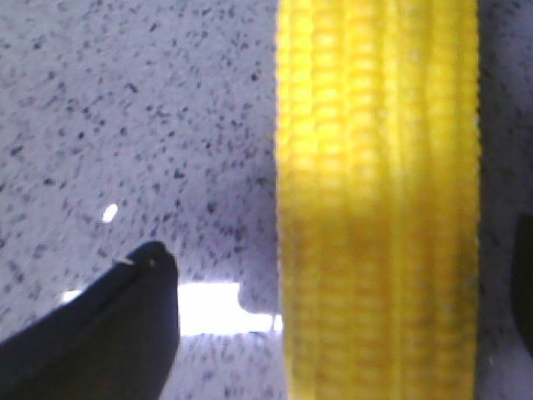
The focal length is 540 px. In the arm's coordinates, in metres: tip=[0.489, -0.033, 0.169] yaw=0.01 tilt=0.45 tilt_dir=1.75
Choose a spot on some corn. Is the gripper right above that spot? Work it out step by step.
Corn: pixel (377, 37)
Where the gripper would land: (352, 277)
Error right in the image ≈ 0.008 m
Error up in the image ≈ 0.052 m
Image right, in the arm's axes = (cos(yaw), sin(yaw)) = (cos(0.01), sin(0.01)) = (1.000, 0.010)
Image up, in the arm's axes = (-sin(yaw), cos(yaw)) = (-0.010, 1.000)
Move = error right · image right + error up · image up = 0.008 · (1.000, 0.010) + 0.052 · (-0.010, 1.000) = (0.007, 0.052) m
Target = tip + move = (0.489, -0.033) + (0.007, 0.052) = (0.496, 0.019) m
Length of the move = √(0.007² + 0.052²) = 0.052 m
Lined up (within 0.02 m)? 0.052 ≥ 0.02, so no
